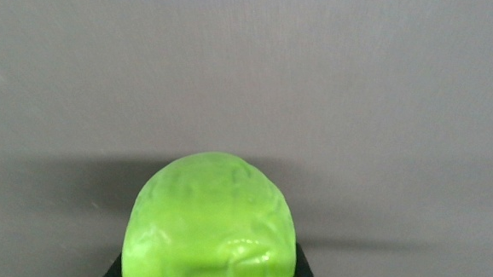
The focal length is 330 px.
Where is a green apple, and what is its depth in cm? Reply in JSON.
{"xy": [210, 248], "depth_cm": 10.4}
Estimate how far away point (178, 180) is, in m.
0.119
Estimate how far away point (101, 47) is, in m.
0.170
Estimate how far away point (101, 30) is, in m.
0.168
